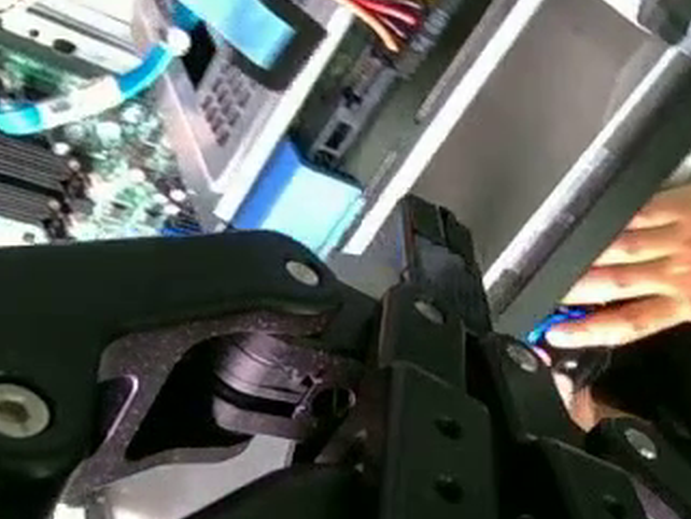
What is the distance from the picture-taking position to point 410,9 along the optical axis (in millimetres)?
200

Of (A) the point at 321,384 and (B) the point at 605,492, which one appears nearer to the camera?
(B) the point at 605,492

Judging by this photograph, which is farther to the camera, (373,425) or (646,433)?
(646,433)

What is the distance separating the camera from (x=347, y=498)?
8.8 cm

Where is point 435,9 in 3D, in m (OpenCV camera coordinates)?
(0.021, -0.056, 0.196)

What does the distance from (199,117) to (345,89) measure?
2.48 inches

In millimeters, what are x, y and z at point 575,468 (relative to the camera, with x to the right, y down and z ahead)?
(27, 24, 97)

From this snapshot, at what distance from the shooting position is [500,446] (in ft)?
0.363

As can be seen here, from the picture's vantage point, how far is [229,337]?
0.109 meters

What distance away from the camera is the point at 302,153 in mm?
223

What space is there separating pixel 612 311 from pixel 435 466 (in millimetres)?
447

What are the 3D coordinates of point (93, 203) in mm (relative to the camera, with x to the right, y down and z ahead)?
(-107, -24, 366)

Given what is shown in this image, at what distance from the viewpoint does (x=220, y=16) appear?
5.39 inches

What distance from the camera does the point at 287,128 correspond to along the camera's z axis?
225mm

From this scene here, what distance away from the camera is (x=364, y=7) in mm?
198

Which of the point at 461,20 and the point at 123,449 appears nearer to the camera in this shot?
the point at 123,449

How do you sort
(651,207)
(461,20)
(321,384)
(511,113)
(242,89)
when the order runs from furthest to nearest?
(651,207) > (511,113) > (242,89) > (461,20) > (321,384)

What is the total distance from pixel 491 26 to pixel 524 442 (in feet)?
0.451

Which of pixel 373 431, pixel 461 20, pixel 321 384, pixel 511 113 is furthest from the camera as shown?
pixel 511 113

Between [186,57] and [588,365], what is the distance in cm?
34.9

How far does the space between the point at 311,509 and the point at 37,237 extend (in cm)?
31.6

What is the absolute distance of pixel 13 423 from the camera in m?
0.071
